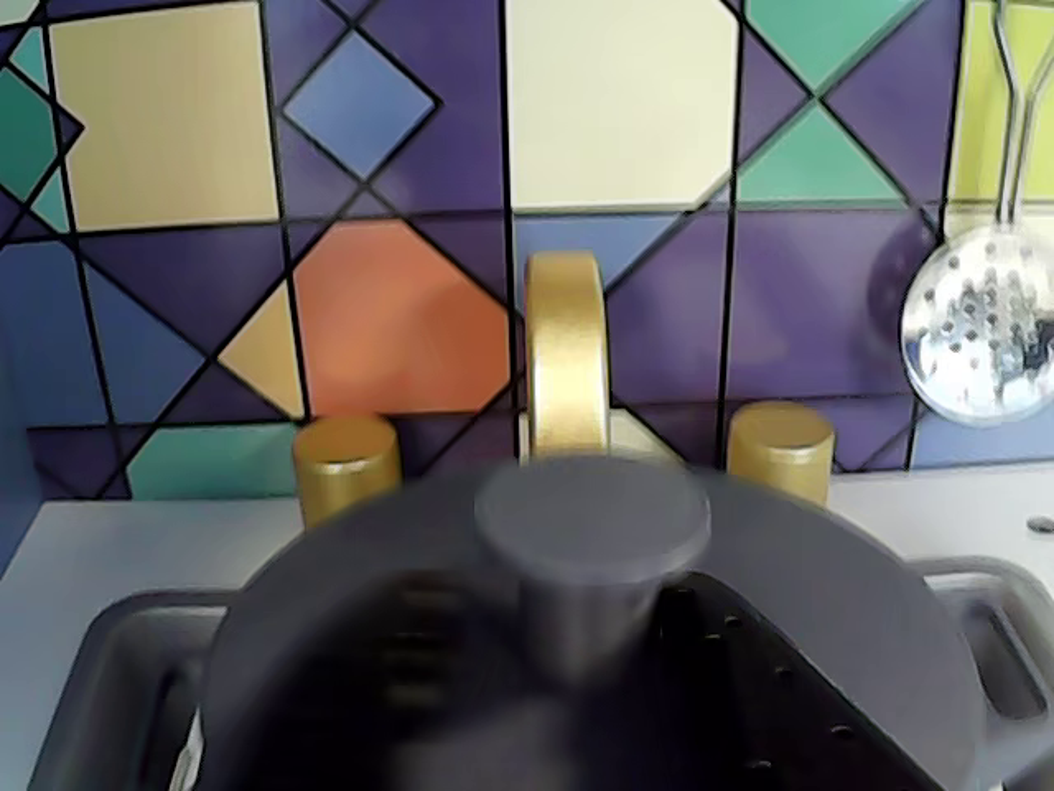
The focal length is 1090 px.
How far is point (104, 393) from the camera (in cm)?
32.9
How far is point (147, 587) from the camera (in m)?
0.31
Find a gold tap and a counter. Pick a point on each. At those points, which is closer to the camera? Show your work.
Gold tap: pixel (564, 355), depth ≈ 22.8 cm
Counter: pixel (116, 552), depth ≈ 32.5 cm
Compare the depths: 22.8 < 32.5
Closer to the camera: gold tap
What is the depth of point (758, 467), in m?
0.28
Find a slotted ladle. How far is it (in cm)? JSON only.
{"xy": [980, 322], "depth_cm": 28.7}
